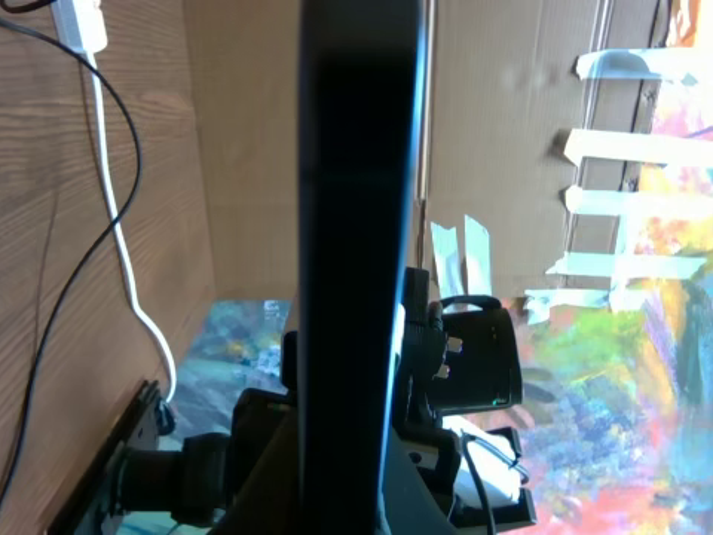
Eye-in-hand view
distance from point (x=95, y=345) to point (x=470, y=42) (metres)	0.78
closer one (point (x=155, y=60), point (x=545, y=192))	point (x=155, y=60)
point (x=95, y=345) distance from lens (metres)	0.51
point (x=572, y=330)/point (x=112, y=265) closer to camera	point (x=112, y=265)
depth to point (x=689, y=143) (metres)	0.97
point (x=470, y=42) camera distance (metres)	0.87
